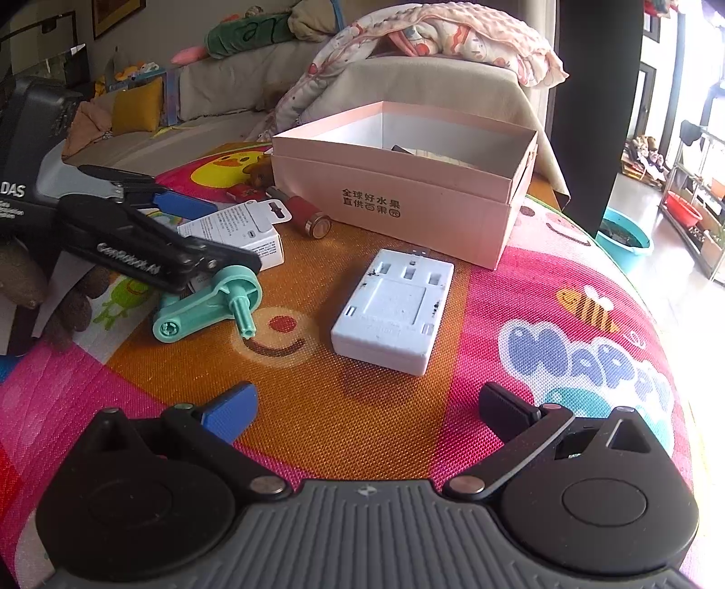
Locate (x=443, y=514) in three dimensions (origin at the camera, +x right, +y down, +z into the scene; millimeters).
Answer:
(13, 34, 46)

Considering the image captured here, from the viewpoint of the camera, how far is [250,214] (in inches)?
8.86

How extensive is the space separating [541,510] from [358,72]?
1.642 feet

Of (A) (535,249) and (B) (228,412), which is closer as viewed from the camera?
(B) (228,412)

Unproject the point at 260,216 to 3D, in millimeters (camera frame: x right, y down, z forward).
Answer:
(-74, -62, 222)

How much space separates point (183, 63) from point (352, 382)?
160.2 cm

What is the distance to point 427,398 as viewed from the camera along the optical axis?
15.0cm

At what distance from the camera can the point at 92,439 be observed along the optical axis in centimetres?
5.6

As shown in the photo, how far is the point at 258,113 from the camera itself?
0.934m

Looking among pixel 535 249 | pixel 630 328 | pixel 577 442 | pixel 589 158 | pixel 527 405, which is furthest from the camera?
pixel 589 158

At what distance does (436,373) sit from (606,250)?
121.9 cm

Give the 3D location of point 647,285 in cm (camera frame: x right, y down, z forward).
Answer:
(118.0, -8.4, 105.6)

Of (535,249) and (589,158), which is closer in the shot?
(535,249)

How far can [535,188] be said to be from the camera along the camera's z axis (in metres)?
0.350

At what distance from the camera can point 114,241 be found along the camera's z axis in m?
0.123

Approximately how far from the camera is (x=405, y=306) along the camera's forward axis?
0.169 m

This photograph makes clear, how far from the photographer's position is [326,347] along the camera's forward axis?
0.173 meters

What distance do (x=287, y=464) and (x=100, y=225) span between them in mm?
136

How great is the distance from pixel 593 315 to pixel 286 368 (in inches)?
7.51

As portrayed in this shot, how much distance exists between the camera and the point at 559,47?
0.539 m

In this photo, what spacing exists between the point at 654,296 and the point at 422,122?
130.2cm

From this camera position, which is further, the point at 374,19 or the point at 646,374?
the point at 374,19

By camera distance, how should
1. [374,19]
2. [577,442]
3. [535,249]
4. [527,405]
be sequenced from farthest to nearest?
1. [374,19]
2. [535,249]
3. [527,405]
4. [577,442]
